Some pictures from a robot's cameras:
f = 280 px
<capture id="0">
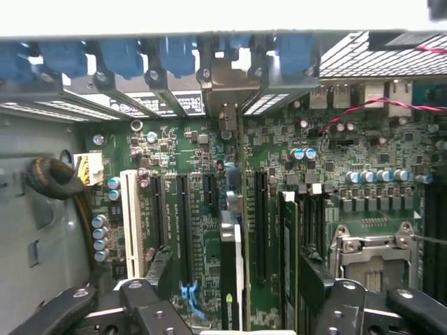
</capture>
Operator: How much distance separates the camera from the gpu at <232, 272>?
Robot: roughly 15.0 cm
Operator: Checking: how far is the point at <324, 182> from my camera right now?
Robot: roughly 22.4 cm
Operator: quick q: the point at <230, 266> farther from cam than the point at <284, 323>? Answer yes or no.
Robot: no
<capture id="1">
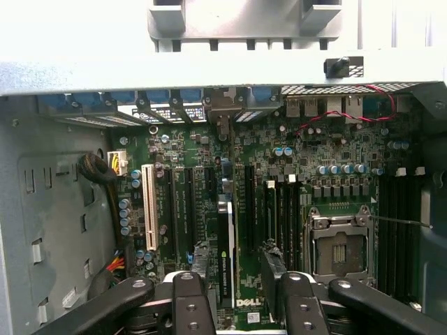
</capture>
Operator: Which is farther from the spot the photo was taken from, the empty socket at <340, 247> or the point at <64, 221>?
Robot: the empty socket at <340, 247>
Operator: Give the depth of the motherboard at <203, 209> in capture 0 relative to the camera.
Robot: roughly 22.2 cm
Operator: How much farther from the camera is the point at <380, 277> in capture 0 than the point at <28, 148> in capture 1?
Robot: 7.1 cm
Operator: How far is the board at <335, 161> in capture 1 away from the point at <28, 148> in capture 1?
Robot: roughly 26.5 cm
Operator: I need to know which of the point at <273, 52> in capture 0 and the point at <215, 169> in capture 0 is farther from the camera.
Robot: the point at <215, 169> in capture 0
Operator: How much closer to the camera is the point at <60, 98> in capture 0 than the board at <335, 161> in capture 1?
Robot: 17.2 cm
